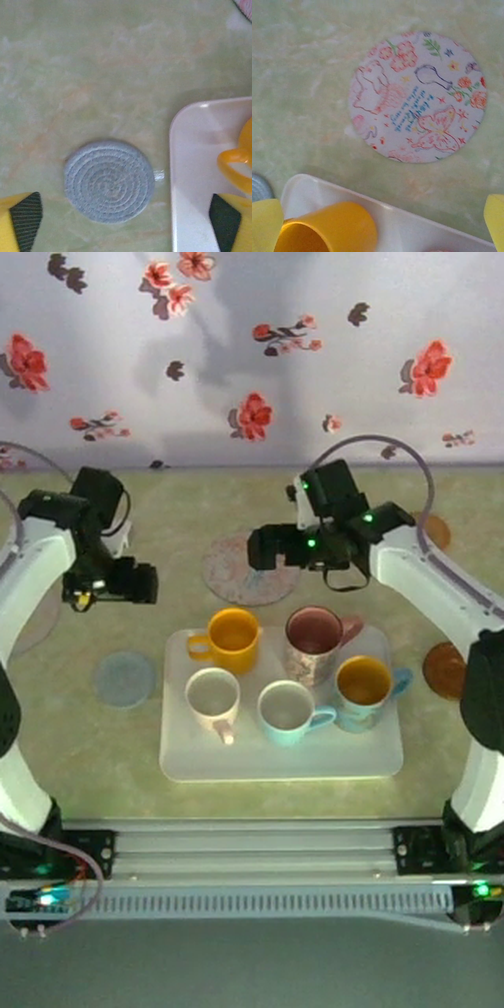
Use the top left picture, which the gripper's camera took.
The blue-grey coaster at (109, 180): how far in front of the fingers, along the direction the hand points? Roughly 11.3 centimetres
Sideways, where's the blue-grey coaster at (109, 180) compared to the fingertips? Left 1.9 centimetres
